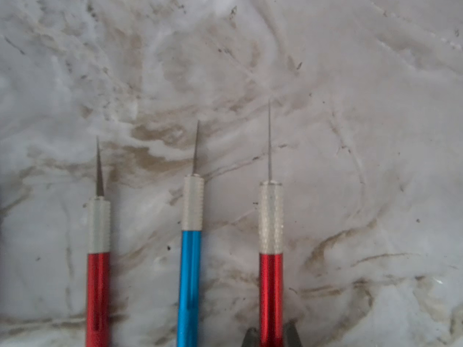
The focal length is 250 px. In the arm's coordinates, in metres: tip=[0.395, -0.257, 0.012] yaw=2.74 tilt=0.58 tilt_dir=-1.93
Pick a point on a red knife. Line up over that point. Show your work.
Red knife: pixel (270, 283)
Going straight down, the gripper lands at: (266, 340)
Offset right in the picture: about 0.002 m
Offset up in the picture: about 0.020 m
Picture right, in the arm's axes = (cos(yaw), sin(yaw)) = (cos(2.74), sin(2.74)) = (-0.920, 0.391)
Picture up, in the arm's axes = (-sin(yaw), cos(yaw)) = (-0.391, -0.920)
Move = offset right * picture right + offset up * picture up = 0.002 * (-0.920, 0.391) + 0.020 * (-0.391, -0.920) = (-0.010, -0.018) m
Target = tip + move = (0.395, -0.257) + (-0.010, -0.018) = (0.385, -0.275) m
Length of the move = sqrt((-0.010)^2 + (-0.018)^2) = 0.021 m
Lined up already (within 0.02 m)? 0.021 >= 0.02, so no
